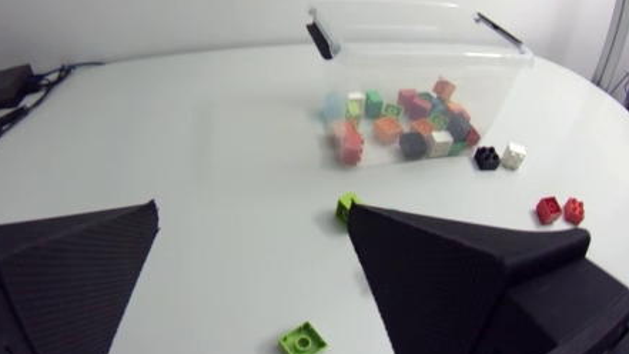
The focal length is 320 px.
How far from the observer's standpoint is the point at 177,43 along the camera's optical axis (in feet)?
2.076

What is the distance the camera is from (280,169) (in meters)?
0.426

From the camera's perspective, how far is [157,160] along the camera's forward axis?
41.6 cm

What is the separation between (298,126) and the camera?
488mm

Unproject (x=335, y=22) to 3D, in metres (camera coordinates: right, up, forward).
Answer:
(0.037, 0.216, 0.420)

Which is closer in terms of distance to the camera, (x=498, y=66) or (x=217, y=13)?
(x=498, y=66)

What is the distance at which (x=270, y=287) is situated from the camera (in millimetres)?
313

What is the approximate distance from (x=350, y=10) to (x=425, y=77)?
0.169m

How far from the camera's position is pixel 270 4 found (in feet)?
2.029

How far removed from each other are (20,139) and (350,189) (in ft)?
1.925

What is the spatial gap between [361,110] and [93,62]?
0.659m

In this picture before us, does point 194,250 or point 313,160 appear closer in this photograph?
point 194,250

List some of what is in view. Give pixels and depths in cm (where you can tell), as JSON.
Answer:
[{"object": "light green brick", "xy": [347, 203]}, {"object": "lime brick", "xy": [304, 346], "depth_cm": 26.4}]

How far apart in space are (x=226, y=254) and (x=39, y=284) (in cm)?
30.0

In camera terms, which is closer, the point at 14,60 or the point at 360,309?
the point at 360,309

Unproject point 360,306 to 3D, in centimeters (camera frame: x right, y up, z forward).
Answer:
(5.0, -13.0, 30.7)

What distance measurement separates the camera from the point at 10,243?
3.8 centimetres

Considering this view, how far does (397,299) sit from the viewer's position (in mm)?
84
